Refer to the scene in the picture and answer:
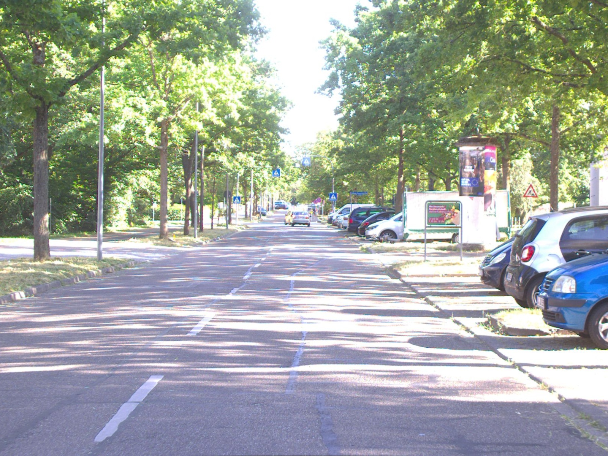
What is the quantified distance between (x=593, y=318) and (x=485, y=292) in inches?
428

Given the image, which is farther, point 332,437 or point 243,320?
point 243,320

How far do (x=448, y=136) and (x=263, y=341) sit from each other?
1776 inches

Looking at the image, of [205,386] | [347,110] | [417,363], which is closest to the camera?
[205,386]

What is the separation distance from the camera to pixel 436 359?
44.2 feet

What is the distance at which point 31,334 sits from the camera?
1629cm

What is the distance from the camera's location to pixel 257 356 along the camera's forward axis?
13.4 m

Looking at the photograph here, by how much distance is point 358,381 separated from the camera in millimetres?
11646

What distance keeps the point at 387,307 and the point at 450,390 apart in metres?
9.87

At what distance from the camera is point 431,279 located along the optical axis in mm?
29835

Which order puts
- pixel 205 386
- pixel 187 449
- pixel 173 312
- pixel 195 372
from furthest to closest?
1. pixel 173 312
2. pixel 195 372
3. pixel 205 386
4. pixel 187 449

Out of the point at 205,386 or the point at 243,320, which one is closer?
the point at 205,386

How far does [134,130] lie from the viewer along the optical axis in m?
57.9

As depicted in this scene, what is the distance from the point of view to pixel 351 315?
19.1 metres

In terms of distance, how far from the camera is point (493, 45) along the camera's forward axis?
36.1 meters

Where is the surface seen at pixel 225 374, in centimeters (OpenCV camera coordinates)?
(-73, 134, 1203)

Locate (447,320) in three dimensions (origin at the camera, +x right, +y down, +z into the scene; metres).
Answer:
(2.02, 1.30, 18.43)

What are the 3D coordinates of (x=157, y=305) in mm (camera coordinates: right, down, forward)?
(-2401, 1253, 21261)

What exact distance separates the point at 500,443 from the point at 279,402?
2.23 meters

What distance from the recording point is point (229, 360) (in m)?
12.9

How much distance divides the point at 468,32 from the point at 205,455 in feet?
93.7

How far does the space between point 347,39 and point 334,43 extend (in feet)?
2.14

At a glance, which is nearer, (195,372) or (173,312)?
(195,372)
